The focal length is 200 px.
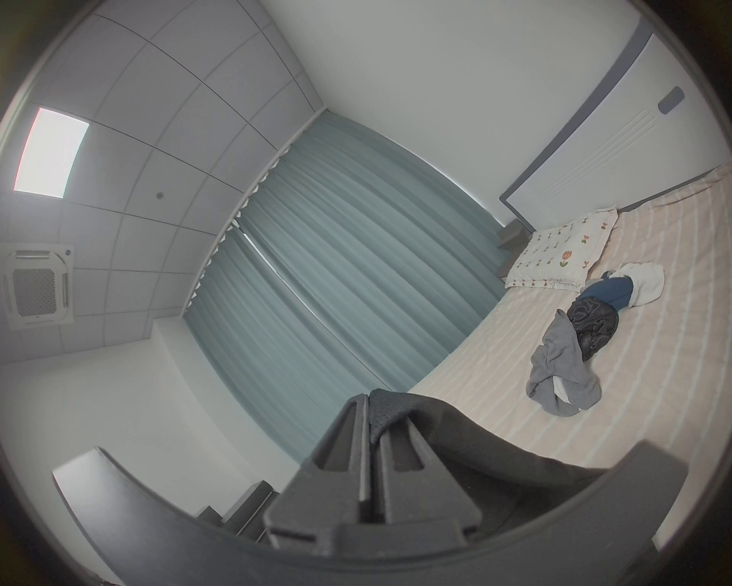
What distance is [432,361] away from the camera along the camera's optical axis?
5.100 feet

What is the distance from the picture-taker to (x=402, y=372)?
1.609 m

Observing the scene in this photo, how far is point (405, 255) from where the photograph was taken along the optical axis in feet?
5.213

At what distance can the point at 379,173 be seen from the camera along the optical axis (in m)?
1.614

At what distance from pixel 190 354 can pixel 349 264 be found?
7.737ft

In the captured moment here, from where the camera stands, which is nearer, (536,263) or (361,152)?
(536,263)

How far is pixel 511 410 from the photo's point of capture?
469 mm

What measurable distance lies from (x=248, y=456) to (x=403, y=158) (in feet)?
11.249

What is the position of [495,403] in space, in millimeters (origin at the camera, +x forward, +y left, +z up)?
(555, -451, -381)

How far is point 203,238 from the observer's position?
5.963 ft

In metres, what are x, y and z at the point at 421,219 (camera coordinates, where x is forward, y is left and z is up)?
(1.556, -0.468, 0.615)

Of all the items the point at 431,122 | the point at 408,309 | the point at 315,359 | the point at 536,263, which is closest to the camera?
the point at 536,263

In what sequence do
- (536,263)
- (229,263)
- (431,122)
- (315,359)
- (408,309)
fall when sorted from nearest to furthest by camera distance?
(536,263), (431,122), (408,309), (315,359), (229,263)

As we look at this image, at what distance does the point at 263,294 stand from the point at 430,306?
5.250ft

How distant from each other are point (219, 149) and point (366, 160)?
4.503 ft

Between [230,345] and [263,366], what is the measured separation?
53.5 cm

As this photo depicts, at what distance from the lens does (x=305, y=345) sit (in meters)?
1.788

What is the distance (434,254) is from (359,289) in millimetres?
685

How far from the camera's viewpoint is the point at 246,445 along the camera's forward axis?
1.678 meters

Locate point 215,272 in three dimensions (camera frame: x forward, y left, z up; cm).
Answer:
(204.7, 183.3, 25.0)

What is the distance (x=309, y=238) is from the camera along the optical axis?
5.770ft

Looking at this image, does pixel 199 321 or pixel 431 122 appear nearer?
pixel 431 122

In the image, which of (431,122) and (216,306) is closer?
(431,122)
